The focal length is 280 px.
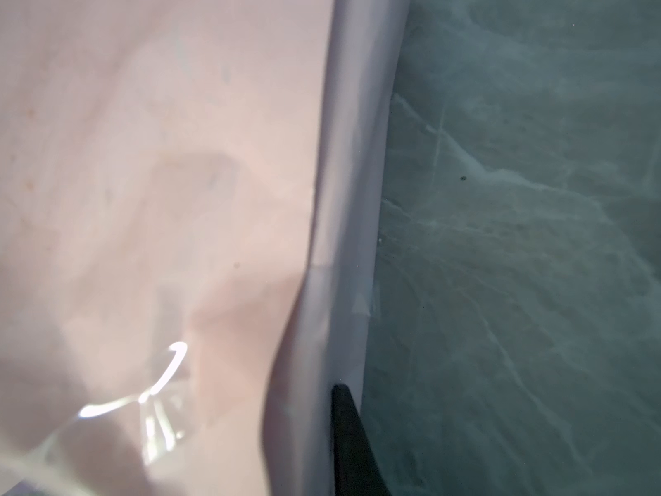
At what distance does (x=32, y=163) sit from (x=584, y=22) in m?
0.194

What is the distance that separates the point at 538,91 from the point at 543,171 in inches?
1.24

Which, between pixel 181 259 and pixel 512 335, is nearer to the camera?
pixel 181 259

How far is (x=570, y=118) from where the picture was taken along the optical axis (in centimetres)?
10.3

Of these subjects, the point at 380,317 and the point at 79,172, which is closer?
the point at 79,172

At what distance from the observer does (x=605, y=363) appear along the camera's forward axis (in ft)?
0.292

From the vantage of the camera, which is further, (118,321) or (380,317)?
(380,317)

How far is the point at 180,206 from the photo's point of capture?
0.064 meters

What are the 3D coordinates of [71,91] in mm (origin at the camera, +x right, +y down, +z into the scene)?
(-70, -40, 73)

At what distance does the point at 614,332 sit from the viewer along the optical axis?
0.090 m

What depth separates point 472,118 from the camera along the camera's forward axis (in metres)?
0.114

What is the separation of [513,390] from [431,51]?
0.432ft

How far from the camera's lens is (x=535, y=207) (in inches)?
4.00

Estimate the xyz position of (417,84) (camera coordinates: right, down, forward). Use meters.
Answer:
(0.039, -0.069, 0.123)

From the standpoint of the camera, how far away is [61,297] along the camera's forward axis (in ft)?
0.232

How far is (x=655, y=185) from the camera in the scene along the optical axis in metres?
0.093

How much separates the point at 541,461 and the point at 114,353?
4.98 inches
